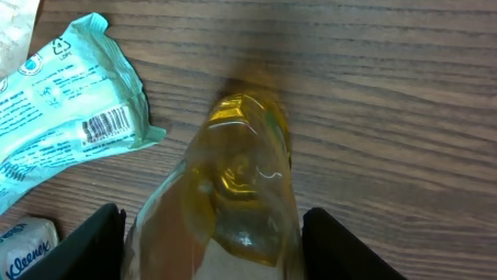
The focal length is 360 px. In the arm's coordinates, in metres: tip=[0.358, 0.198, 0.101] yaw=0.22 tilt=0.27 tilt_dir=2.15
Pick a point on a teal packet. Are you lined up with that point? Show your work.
Teal packet: at (46, 119)
Where the gripper would land: (222, 224)
Offset right in the picture ≈ -0.101 m
Offset up in the picture ≈ 0.005 m
Picture right, in the arm's axes = (cos(yaw), sin(yaw)) = (cos(0.22), sin(0.22)) = (0.976, 0.218)
Picture up, in the arm's axes = (-sin(yaw), cos(yaw)) = (-0.218, 0.976)
Move = offset right × picture right + offset up × picture up = -0.101 × (0.976, 0.218) + 0.005 × (-0.218, 0.976) = (-0.100, -0.017) m
New position = tip + move = (0.358, 0.198) + (-0.100, -0.017) = (0.258, 0.181) m
Distance to move = √((-0.100)² + (-0.017)²) = 0.101 m
Lined up (within 0.02 m)? 0.101 ≥ 0.02, so no
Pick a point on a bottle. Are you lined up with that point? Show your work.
Bottle: at (215, 238)
Where the gripper would land: (222, 224)
Offset right in the picture ≈ 0.000 m
Offset up in the picture ≈ 0.004 m
Picture right, in the arm's axes = (cos(yaw), sin(yaw)) = (cos(0.22), sin(0.22)) = (0.976, 0.218)
Picture up, in the arm's axes = (-sin(yaw), cos(yaw)) = (-0.218, 0.976)
Move = offset right × picture right + offset up × picture up = 0.000 × (0.976, 0.218) + 0.004 × (-0.218, 0.976) = (-0.001, 0.004) m
New position = tip + move = (0.358, 0.198) + (-0.001, 0.004) = (0.357, 0.202) m
Distance to move = √((-0.001)² + 0.004²) = 0.004 m
Lined up (within 0.02 m)? 0.004 < 0.02, so yes
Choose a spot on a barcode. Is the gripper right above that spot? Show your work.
Barcode: at (108, 124)
Where the gripper would land: (222, 224)
Offset right in the picture ≈ -0.069 m
Offset up in the picture ≈ 0.002 m
Picture right, in the arm's axes = (cos(yaw), sin(yaw)) = (cos(0.22), sin(0.22)) = (0.976, 0.218)
Picture up, in the arm's axes = (-sin(yaw), cos(yaw)) = (-0.218, 0.976)
Move = offset right × picture right + offset up × picture up = -0.069 × (0.976, 0.218) + 0.002 × (-0.218, 0.976) = (-0.068, -0.013) m
New position = tip + move = (0.358, 0.198) + (-0.068, -0.013) = (0.290, 0.185) m
Distance to move = √((-0.068)² + (-0.013)²) = 0.069 m
Lined up (within 0.02 m)? 0.069 ≥ 0.02, so no
